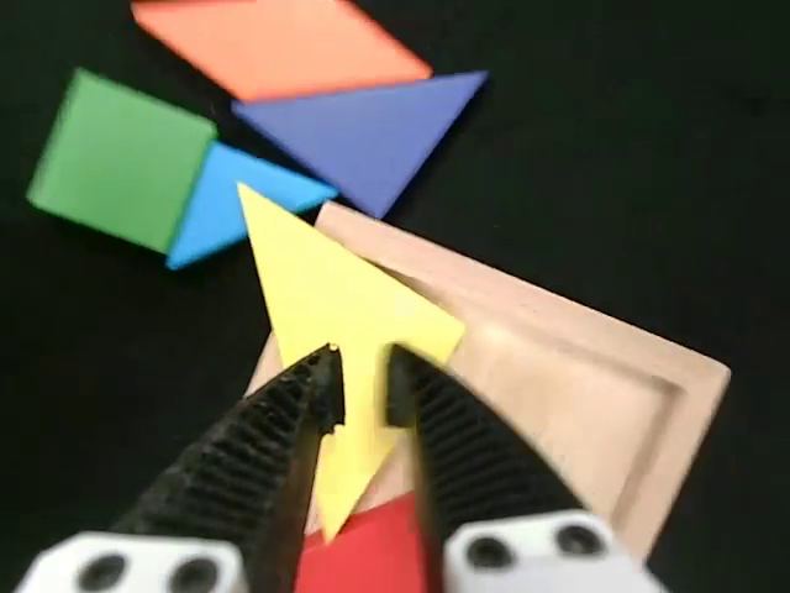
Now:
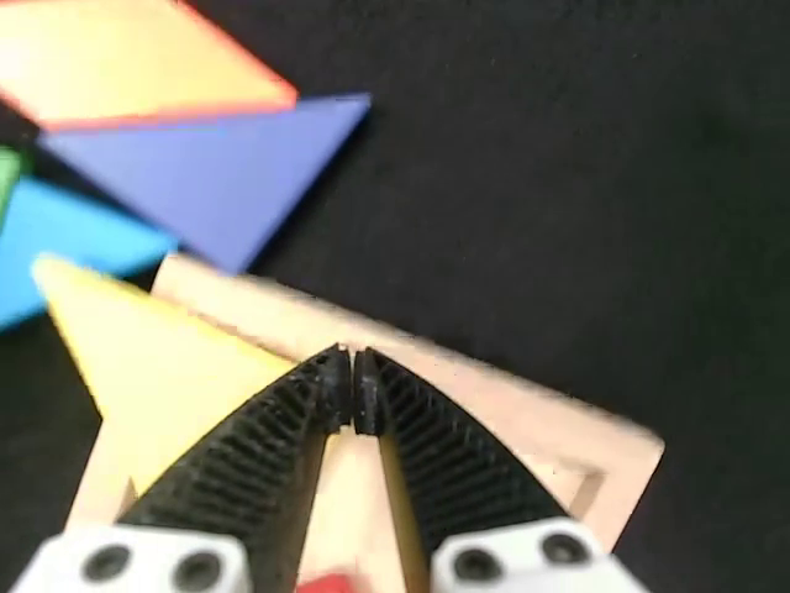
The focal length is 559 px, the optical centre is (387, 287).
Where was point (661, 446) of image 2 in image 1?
[727, 368]
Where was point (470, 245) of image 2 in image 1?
[565, 194]
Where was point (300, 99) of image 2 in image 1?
[433, 77]
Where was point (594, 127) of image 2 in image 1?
[662, 100]
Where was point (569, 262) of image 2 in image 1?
[645, 209]
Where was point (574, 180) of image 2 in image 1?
[647, 143]
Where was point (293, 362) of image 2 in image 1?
[419, 292]
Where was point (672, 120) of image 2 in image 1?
[722, 95]
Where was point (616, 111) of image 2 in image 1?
[678, 88]
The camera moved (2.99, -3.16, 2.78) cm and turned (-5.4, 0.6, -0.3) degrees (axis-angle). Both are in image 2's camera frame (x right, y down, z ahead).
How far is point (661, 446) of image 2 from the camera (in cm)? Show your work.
In image 1: (727, 368)
Lens distortion: small
With the camera's turn undone = (727, 368) rotated by (5.4, -0.6, 0.3) degrees = (716, 316)
Shift in y = 316 - 446 = -130 px
Pixels from centre = 316 - 287 = 29 px
Depth = (focal length × move down - pixels from centre × move ahead) / shift = (559 × (-3.16) - 29 × 2.78) / (-130) = (-1766.44 - 80.62) / (-130) = -1847.06 / (-130) = 14.2 cm
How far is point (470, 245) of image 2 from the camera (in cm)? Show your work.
In image 1: (565, 194)
Lens distortion: small
With the camera's turn undone = (565, 194) rotated by (5.4, -0.6, 0.3) degrees = (563, 140)
Shift in y = 140 - 245 = -105 px
Pixels from centre = 140 - 287 = -147 px
Depth = (focal length × move down - pixels from centre × move ahead) / shift = (559 × (-3.16) - (-147) × 2.78) / (-105) = (-1766.44 - (-408.66)) / (-105) = -1357.78 / (-105) = 12.9 cm
